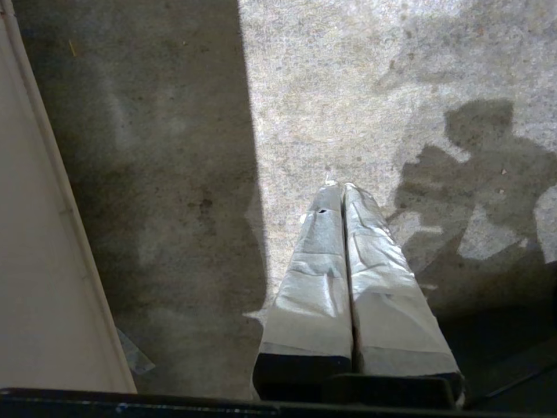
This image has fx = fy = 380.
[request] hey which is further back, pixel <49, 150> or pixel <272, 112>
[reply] pixel <272, 112>
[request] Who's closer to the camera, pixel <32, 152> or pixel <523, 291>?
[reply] pixel <32, 152>
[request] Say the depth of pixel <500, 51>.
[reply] roughly 14 in
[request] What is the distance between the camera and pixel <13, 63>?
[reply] roughly 10 in
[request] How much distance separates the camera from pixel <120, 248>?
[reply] roughly 20 in
